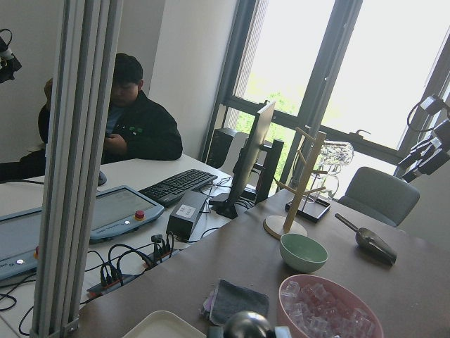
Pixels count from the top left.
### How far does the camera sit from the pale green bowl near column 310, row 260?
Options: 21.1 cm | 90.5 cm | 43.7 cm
90.5 cm

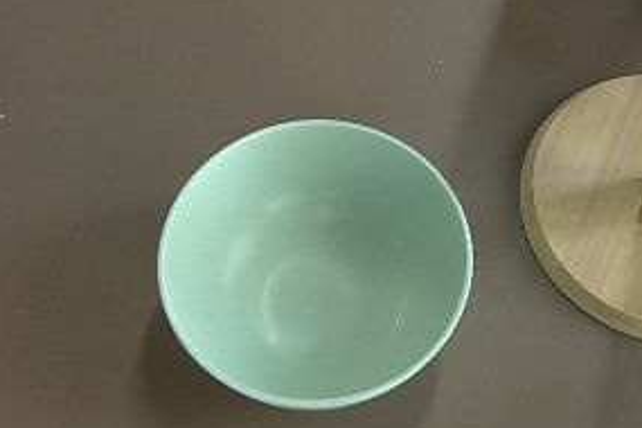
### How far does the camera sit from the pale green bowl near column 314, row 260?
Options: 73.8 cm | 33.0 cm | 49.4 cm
49.4 cm

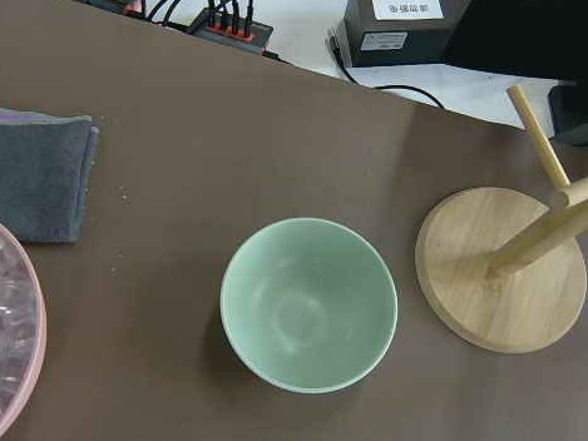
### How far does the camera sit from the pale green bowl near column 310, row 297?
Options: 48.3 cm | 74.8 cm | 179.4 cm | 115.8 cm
48.3 cm

